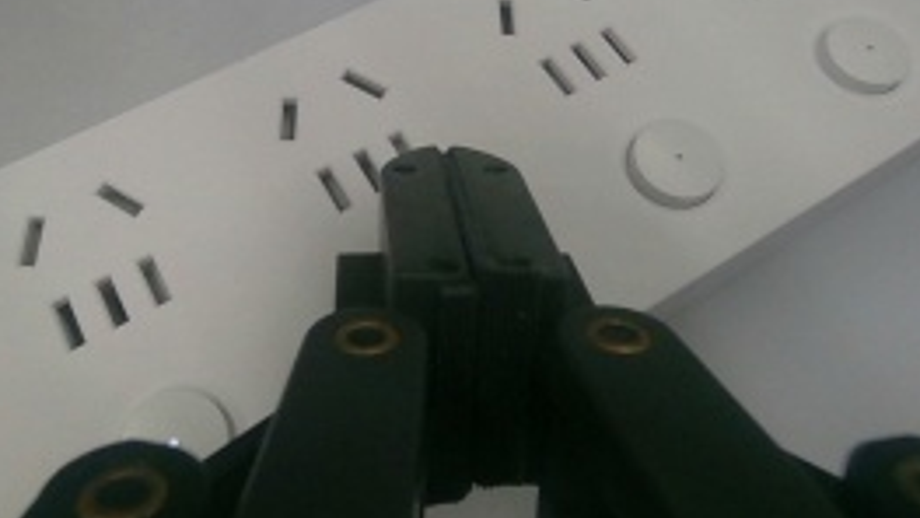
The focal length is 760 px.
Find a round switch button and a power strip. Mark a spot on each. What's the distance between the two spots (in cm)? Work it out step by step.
Round switch button: pixel (676, 169), depth ≈ 11.7 cm
Power strip: pixel (711, 47), depth ≈ 13.0 cm
Gap in the image plane ≈ 2.4 cm
Depth gap = 13.0 − 11.7 = 1.3 cm
Distance = √(gap in the image plane² + depth gap²) = √(2.4² + 1.3²) = 2.7 cm
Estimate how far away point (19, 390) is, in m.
0.101
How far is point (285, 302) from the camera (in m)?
0.108
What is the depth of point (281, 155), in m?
0.119
